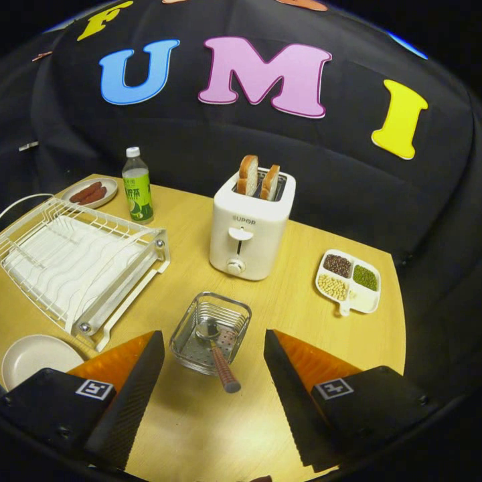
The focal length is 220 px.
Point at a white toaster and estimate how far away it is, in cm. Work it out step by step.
Pixel: (248, 226)
Edge pixels: (213, 210), (283, 231)
Span in pixels = sqrt((283 - 213)^2 + (231 - 210)^2) = 73 px
Physical span ≈ 11.2 cm
Depth = focal length * physical span / span in pixels = 220 * 11.2 / 73 = 33.8 cm
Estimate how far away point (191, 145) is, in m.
0.59
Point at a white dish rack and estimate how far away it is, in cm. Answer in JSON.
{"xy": [77, 256], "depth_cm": 39.8}
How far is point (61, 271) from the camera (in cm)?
36.5
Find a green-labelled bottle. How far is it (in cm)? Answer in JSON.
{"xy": [134, 171], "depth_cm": 42.0}
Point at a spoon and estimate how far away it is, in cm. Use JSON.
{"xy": [205, 330], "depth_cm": 28.3}
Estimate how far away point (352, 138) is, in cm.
43.1
